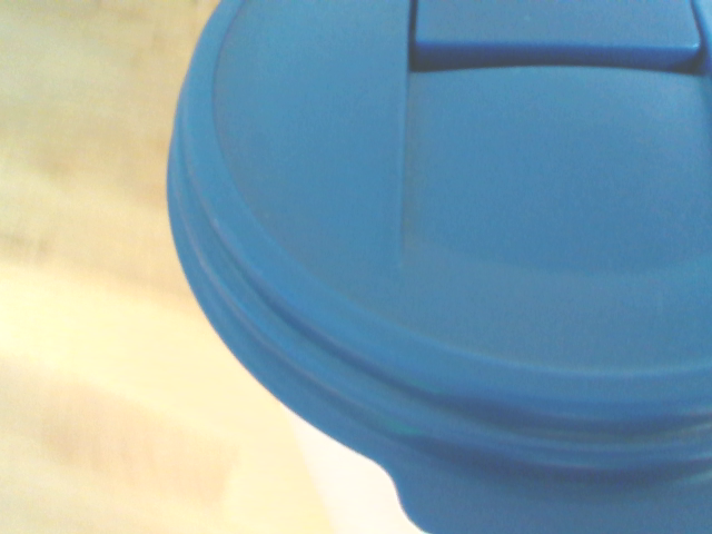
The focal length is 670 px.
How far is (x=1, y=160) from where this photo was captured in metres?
0.38

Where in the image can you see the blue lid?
(466, 223)
